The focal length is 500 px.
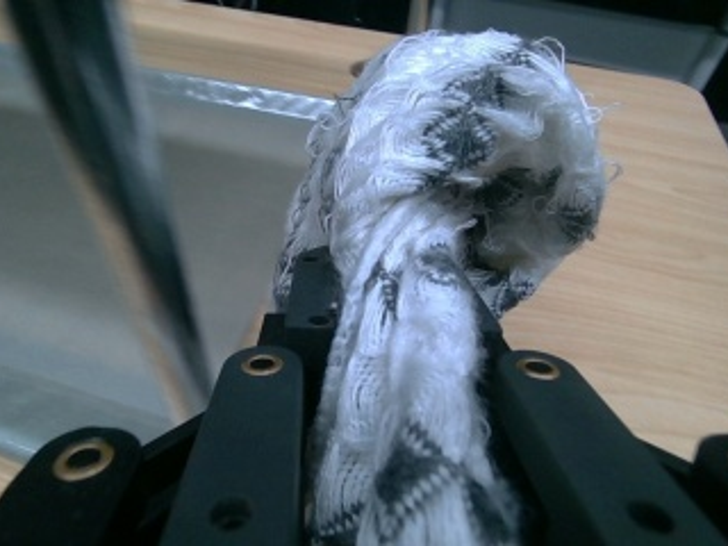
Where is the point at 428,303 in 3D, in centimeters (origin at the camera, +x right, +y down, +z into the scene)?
(1.0, 0.5, 8.2)

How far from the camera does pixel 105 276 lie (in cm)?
21.8

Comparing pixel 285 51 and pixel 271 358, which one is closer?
pixel 271 358

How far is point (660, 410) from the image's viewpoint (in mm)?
196

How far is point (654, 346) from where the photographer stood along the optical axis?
0.717 ft

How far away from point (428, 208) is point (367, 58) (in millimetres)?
365

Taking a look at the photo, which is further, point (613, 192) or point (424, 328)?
point (613, 192)

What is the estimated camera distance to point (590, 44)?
4.712ft

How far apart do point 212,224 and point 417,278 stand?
18.9cm

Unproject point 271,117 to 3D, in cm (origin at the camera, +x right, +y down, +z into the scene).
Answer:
(-6.3, -10.5, 33.1)

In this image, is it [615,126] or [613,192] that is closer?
[613,192]

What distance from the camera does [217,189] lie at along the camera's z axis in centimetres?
27.0

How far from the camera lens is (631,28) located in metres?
1.39

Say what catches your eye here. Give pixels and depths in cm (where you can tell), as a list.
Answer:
- blurred rack post (112, 146)
- cloth (465, 194): 9.6 cm

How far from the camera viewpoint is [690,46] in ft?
4.48

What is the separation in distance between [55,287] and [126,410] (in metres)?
0.08

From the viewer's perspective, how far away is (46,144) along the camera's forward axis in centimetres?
28.8
